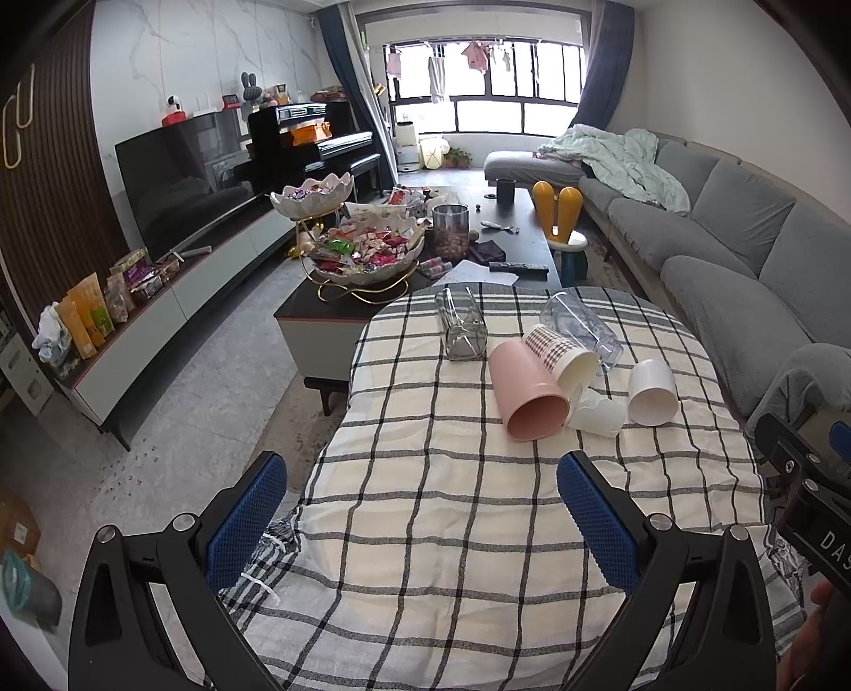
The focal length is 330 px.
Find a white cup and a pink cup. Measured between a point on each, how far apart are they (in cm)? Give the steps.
White cup: pixel (654, 404), depth ~ 31.1 cm
Pink cup: pixel (515, 365), depth ~ 34.6 cm
Difference in the image plane ~ 17.6 cm
Depth difference = 34.6 - 31.1 = 3.5 cm
Straight-line distance = sqrt(difference in the image plane**2 + depth difference**2) = sqrt(17.6**2 + 3.5**2) = 17.9 cm
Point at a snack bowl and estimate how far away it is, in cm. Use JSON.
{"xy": [314, 202], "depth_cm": 58.1}
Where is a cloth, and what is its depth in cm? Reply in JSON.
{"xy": [435, 533], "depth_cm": 27.5}
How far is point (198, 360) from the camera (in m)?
1.289
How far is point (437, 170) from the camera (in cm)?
390.9
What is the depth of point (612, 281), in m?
1.476
